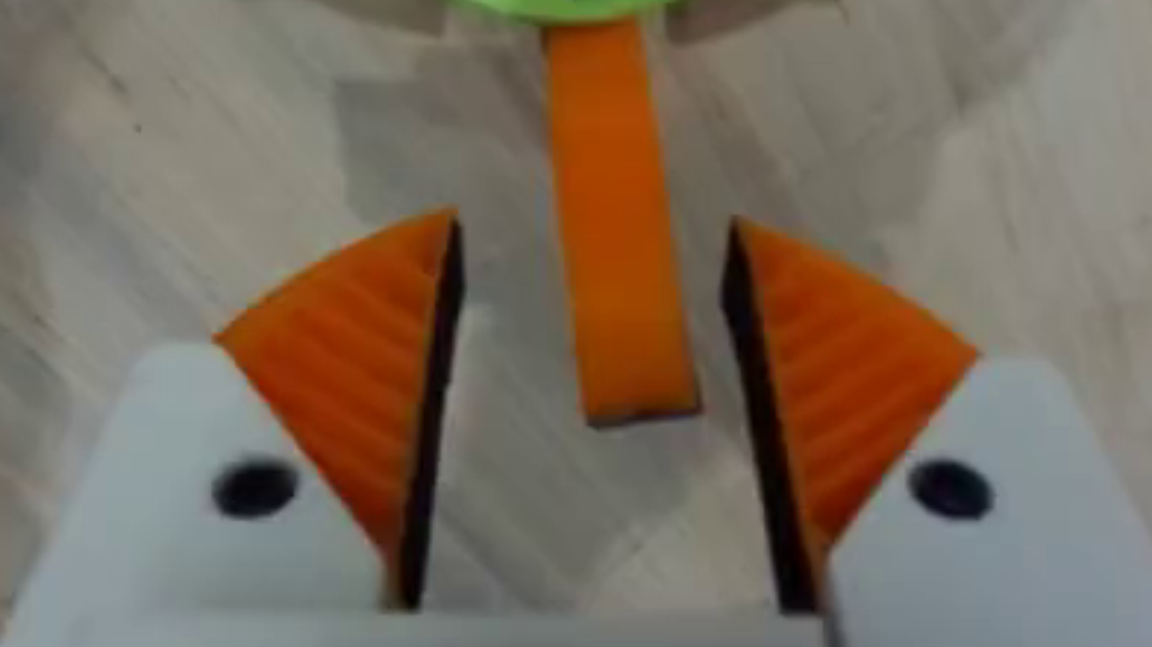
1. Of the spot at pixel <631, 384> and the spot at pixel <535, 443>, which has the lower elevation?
Of the spot at pixel <631, 384> and the spot at pixel <535, 443>, the spot at pixel <535, 443> is lower.
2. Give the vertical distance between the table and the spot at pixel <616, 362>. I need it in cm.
The spot at pixel <616, 362> is 8.6 cm above the table.
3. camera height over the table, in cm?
The camera is 22.1 cm above the table.
